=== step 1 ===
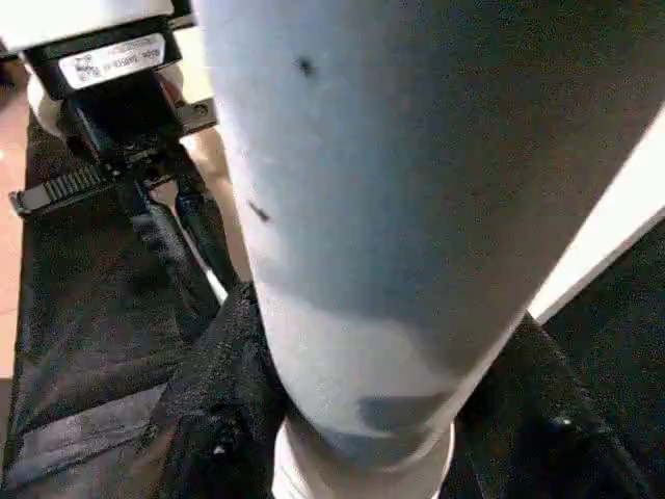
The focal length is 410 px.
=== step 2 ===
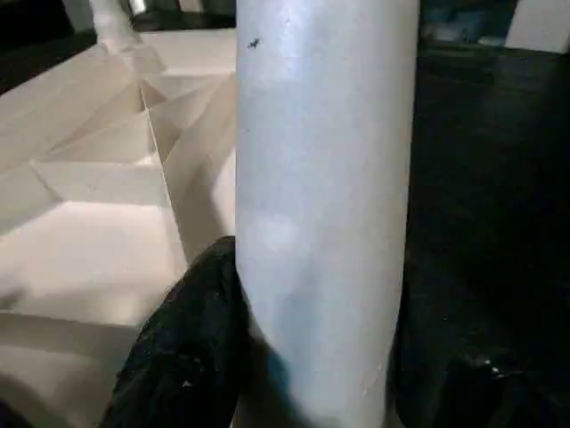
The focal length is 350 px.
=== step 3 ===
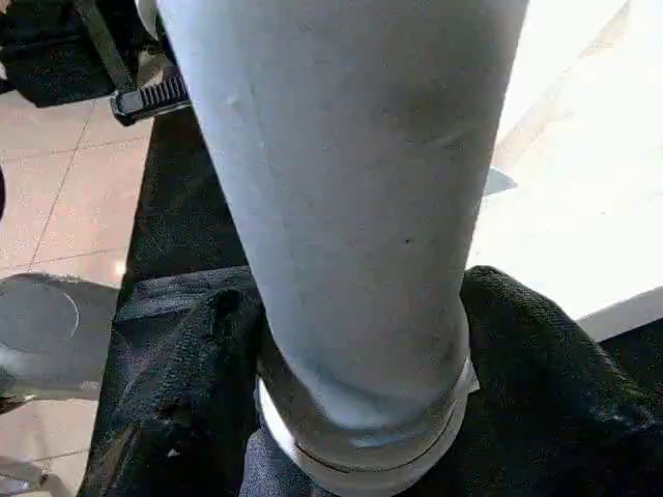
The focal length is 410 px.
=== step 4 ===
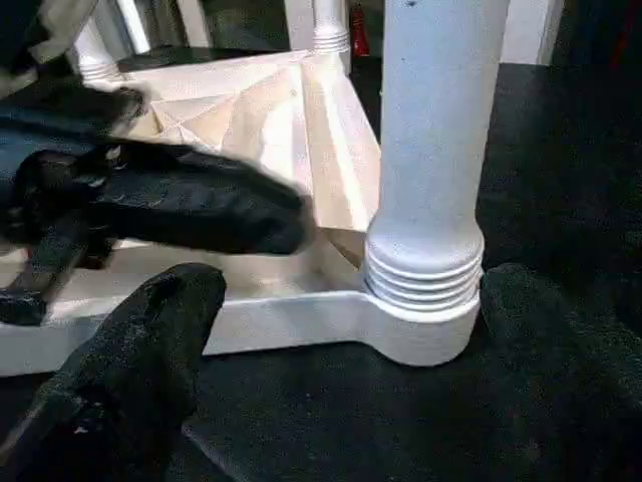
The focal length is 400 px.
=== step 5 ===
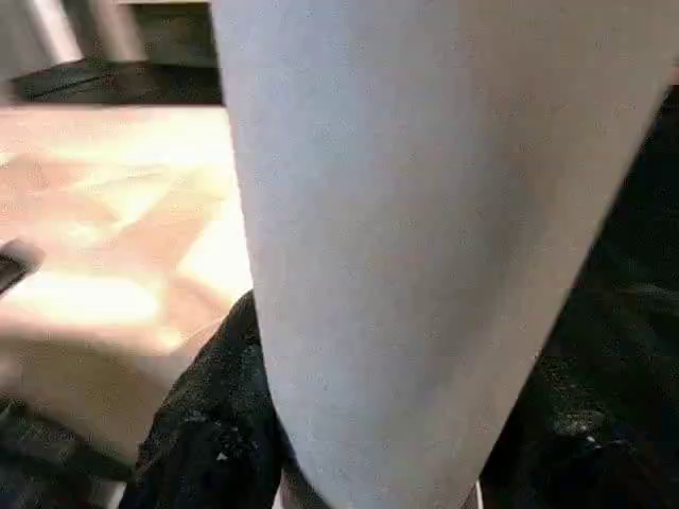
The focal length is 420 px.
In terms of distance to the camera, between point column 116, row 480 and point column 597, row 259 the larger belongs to point column 597, row 259.
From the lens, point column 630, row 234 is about 29.7 cm away.
